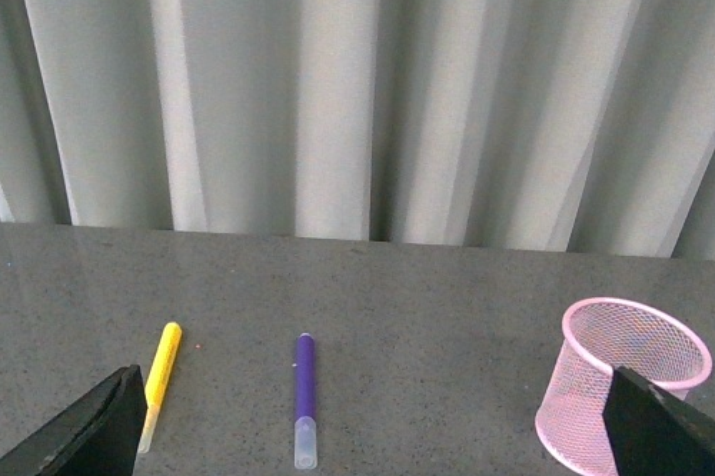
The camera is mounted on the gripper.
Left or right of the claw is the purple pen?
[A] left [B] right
[A] left
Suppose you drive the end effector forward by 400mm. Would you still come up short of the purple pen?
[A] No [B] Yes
[A] No
